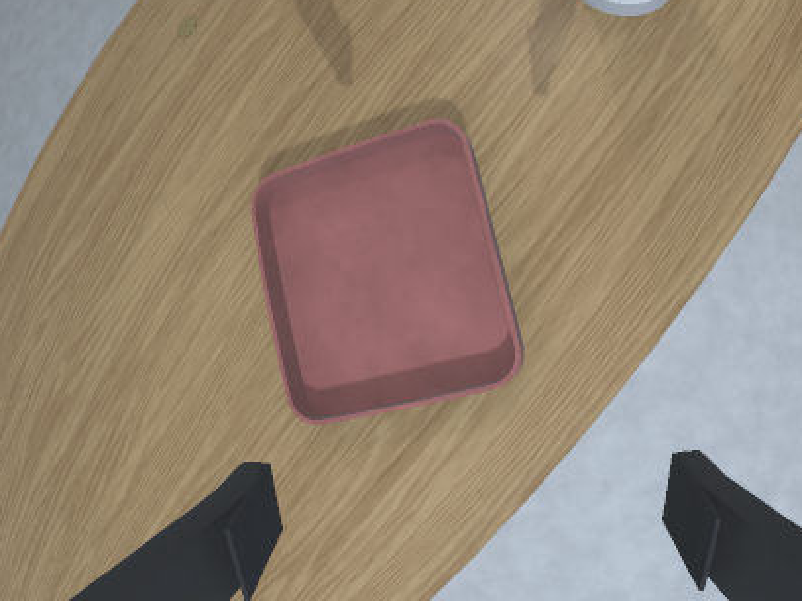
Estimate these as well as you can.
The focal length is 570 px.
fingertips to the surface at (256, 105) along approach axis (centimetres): 31.8
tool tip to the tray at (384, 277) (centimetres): 26.1
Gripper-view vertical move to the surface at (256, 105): up
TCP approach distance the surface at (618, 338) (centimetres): 21.7
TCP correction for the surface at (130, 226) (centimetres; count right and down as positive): [-29.8, -4.4]
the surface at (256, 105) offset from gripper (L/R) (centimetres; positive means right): -17.1
